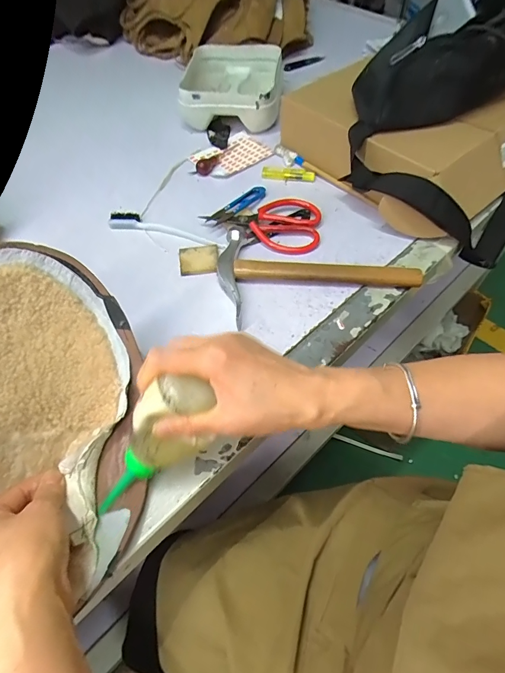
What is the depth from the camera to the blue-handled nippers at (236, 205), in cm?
52.7
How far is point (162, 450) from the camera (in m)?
0.273
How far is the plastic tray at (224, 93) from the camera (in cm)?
65.5
